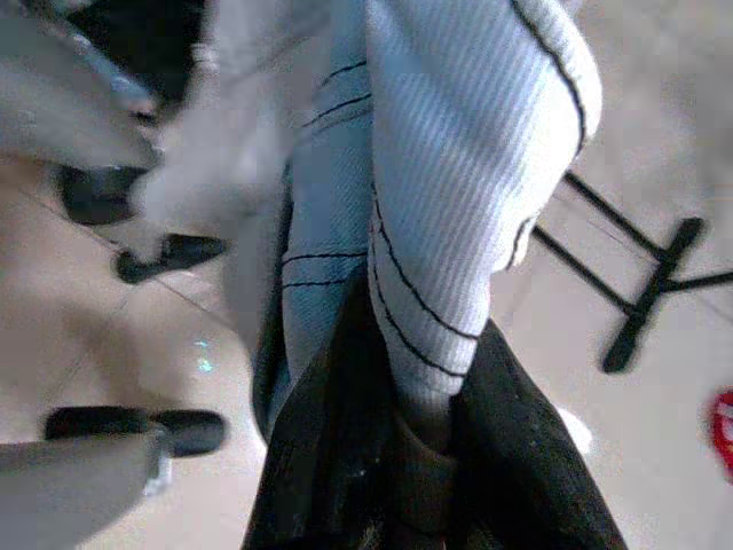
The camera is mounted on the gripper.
Straight-line distance, the spot at pixel 465,245 to the spot at pixel 297,158 in metres? Number only.
Answer: 0.065
Which is the more faraway one, the spot at pixel 465,245 or the spot at pixel 313,181?
Answer: spot at pixel 313,181
How much is the distance from the spot at pixel 685,155 to the spot at pixel 313,181 in metres? Number only.
Answer: 1.071
Find the distance between the spot at pixel 298,401 and the camera. [metres] Number only.
Answer: 0.060
Need the closer of the spot at pixel 717,222 and the spot at pixel 297,158 to the camera.
Answer: spot at pixel 297,158
Let me check the distance from the spot at pixel 728,343 to the spot at pixel 298,401. [metres] Number only.
Answer: 1.071
